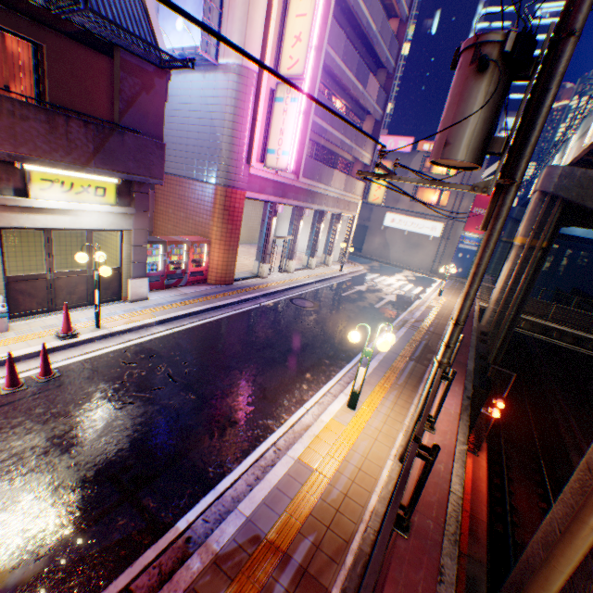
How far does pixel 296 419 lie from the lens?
22.9 feet

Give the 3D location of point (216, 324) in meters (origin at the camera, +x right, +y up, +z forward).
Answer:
(-2.91, -1.03, 10.78)

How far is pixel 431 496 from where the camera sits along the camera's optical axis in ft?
13.9

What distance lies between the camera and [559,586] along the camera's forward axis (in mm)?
2736

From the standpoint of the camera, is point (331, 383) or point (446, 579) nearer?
point (446, 579)

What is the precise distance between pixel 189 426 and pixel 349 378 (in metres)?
4.85

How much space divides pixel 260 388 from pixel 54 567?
4698 mm

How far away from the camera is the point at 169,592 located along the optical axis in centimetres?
349

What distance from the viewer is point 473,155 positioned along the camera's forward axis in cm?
438

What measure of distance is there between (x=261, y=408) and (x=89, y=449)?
133 inches

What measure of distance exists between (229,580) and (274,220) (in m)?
14.7

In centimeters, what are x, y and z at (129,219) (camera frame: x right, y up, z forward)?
(-542, 251, 962)

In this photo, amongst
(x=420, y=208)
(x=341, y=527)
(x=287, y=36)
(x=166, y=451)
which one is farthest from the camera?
(x=420, y=208)

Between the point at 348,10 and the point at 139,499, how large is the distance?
23289mm

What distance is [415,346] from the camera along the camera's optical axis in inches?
469

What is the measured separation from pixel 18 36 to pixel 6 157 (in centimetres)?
309

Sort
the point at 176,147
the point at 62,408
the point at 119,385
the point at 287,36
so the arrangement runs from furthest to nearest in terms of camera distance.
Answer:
the point at 176,147 > the point at 287,36 > the point at 119,385 > the point at 62,408

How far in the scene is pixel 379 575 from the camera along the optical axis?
3.83 metres

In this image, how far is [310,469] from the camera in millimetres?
5480

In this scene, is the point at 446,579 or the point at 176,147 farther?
the point at 176,147

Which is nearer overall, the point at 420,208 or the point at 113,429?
the point at 113,429

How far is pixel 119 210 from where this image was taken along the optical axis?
9203 mm

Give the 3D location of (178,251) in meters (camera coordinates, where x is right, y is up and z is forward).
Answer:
(-4.98, 1.89, 12.50)
